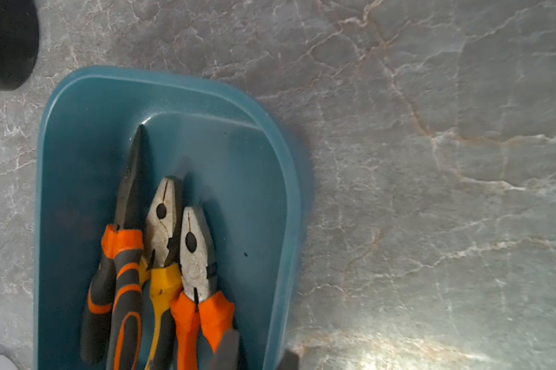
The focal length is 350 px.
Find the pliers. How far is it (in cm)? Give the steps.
Location: (203, 307)
Edges: (171, 310), (233, 304)
Span in the image = √((233 − 171)² + (310 − 304)²) = 62 px
True span ≈ 4.3 cm
Distance from the camera = focal length × true span / span in the image = 350 × 4.3 / 62 = 24.3 cm
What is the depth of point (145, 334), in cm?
25.0
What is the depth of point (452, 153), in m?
0.166
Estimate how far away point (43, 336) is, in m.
0.239
